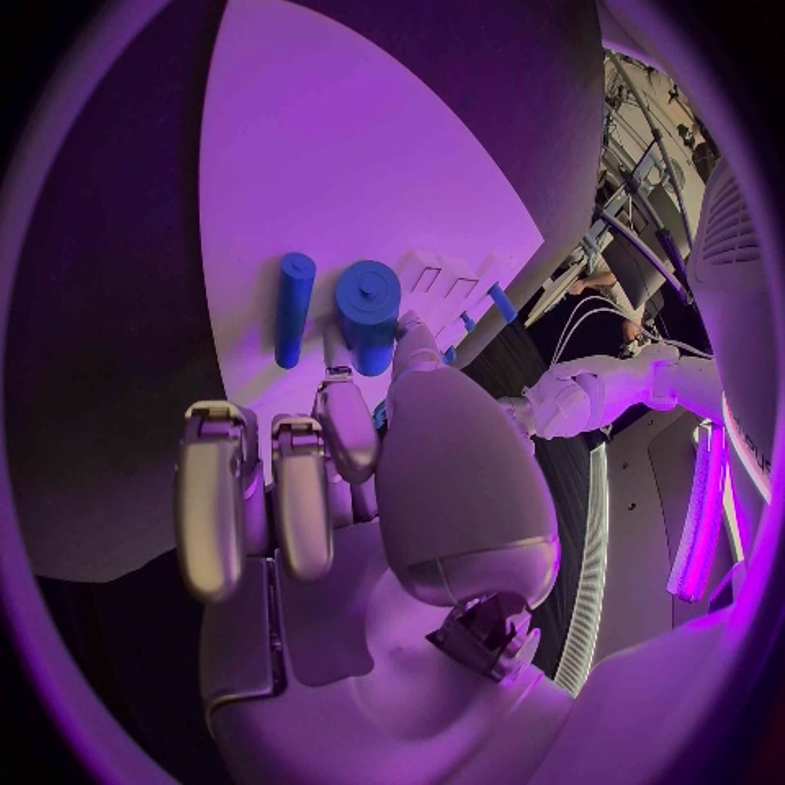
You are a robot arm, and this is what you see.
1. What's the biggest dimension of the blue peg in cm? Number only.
5.1
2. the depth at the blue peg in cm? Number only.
8.7
